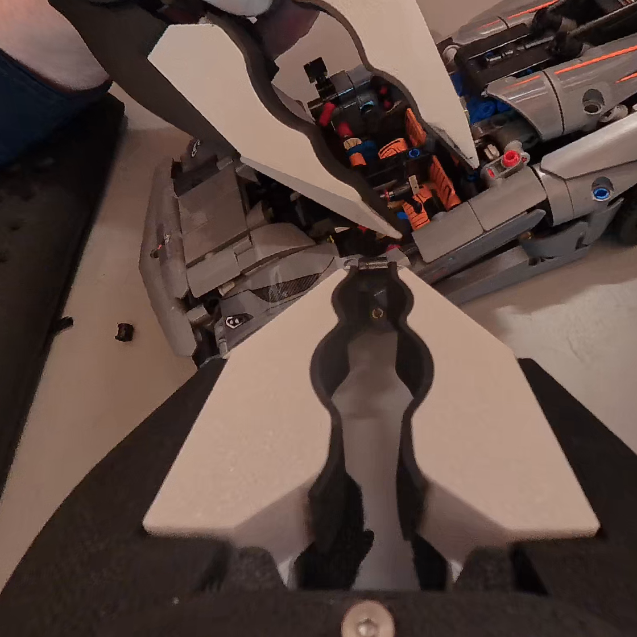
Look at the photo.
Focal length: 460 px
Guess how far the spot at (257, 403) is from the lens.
8.5 cm
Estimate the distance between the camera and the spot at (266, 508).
6.7 cm
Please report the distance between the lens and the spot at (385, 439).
19.2 cm
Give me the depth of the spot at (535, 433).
7.4 cm
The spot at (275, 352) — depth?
9.7 cm
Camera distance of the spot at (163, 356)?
24.4 cm
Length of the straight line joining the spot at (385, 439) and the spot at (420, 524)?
12.1 cm
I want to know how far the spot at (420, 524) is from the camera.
7.3 cm
